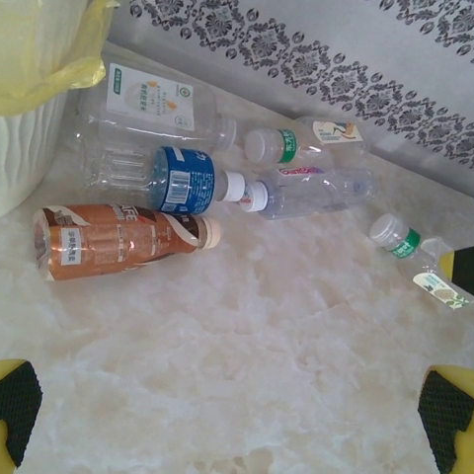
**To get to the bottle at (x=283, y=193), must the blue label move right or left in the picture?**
right

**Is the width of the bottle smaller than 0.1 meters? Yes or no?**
yes

